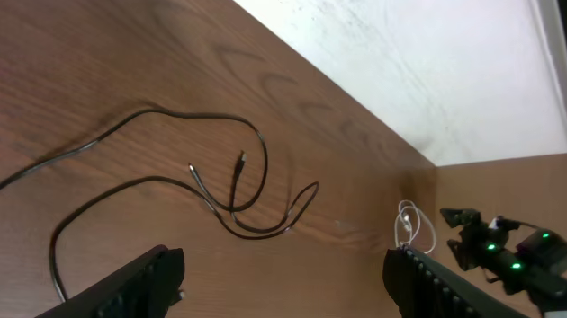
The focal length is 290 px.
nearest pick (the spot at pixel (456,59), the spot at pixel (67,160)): spot at pixel (67,160)
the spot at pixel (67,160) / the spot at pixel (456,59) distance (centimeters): 63.1
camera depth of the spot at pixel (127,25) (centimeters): 37.2
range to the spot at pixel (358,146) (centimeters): 71.0
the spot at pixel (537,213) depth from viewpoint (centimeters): 79.7
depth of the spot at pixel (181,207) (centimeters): 39.4
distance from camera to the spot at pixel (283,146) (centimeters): 53.9
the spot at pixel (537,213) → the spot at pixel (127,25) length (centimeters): 105.1
